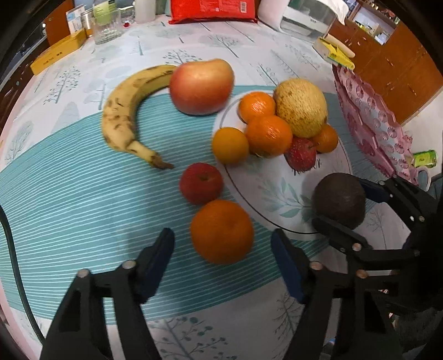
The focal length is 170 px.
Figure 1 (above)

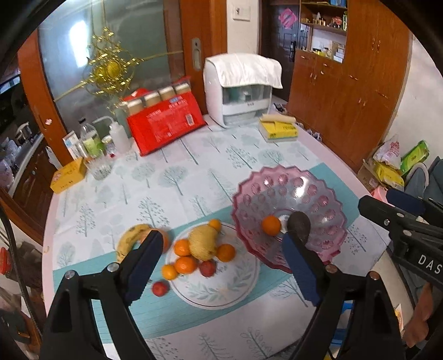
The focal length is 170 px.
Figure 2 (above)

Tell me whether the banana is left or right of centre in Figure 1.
Left.
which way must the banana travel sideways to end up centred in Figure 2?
Right.
